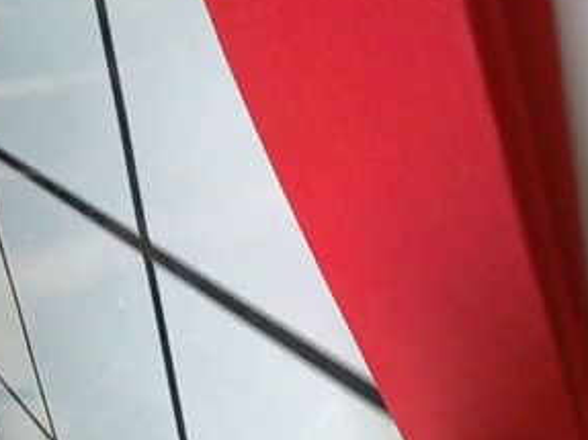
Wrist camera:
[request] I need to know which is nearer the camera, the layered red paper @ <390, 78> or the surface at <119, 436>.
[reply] the layered red paper @ <390, 78>
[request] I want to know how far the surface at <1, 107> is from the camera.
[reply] 0.195 meters
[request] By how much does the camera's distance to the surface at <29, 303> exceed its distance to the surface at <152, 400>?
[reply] 0.060 meters
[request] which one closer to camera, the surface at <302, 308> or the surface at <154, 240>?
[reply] the surface at <302, 308>
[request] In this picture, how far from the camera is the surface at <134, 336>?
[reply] 0.170 meters
